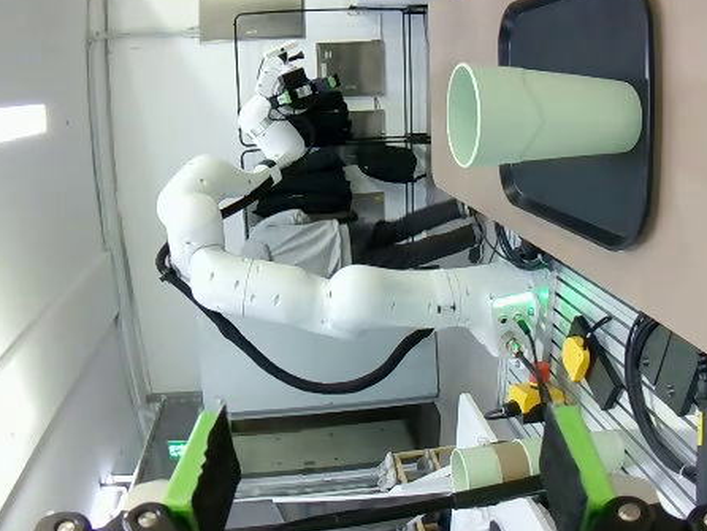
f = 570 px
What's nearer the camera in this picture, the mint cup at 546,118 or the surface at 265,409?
The mint cup at 546,118
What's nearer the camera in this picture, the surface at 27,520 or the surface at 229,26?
The surface at 27,520
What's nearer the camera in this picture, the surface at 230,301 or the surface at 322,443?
The surface at 230,301
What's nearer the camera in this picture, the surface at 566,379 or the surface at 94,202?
The surface at 566,379
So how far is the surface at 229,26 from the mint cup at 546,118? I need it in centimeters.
441 centimeters
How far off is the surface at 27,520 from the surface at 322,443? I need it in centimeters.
287 centimeters
